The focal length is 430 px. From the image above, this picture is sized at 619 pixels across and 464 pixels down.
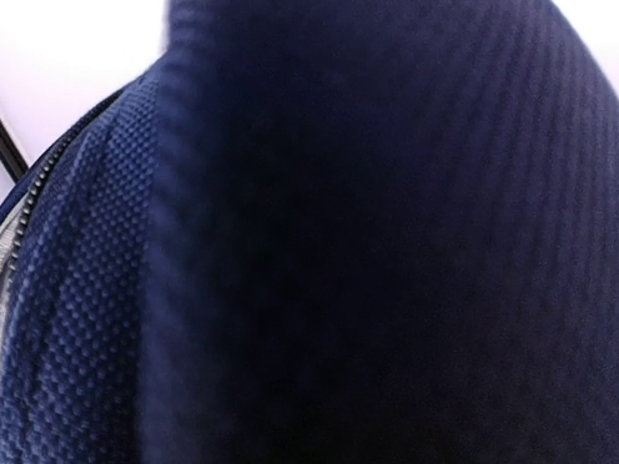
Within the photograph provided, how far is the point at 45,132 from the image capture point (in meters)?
0.594

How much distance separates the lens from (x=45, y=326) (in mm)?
54

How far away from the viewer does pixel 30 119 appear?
0.582 m

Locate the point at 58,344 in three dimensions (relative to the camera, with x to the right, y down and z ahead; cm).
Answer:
(-3.6, 1.7, 5.3)

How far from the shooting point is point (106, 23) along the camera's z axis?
0.456 metres

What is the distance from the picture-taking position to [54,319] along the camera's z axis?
0.180 feet

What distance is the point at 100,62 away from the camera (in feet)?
1.624

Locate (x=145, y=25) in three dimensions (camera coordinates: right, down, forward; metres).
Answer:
(-0.197, -0.252, 0.452)

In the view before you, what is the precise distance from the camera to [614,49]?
355 mm

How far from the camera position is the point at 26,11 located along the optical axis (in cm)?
45.7
